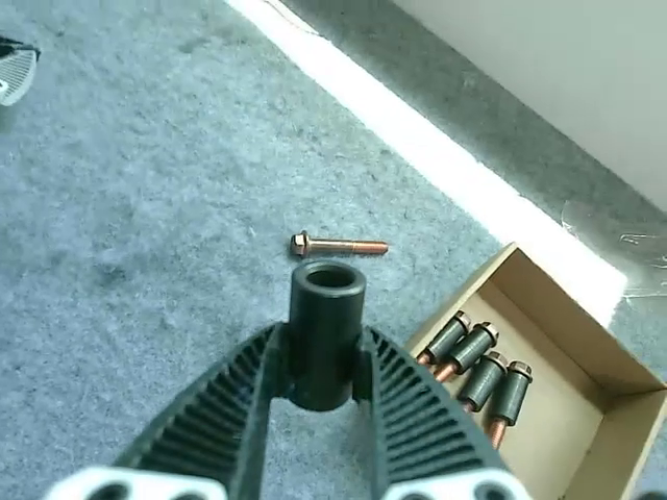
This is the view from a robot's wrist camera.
The sleeve at (327, 323) measures 0.018 m across.
The physical length of the sleeve at (327, 323) comes to roughly 0.041 m.
Between the sleeve at (327, 323) and the cardboard box at (585, 353), the one closer to the camera is the sleeve.
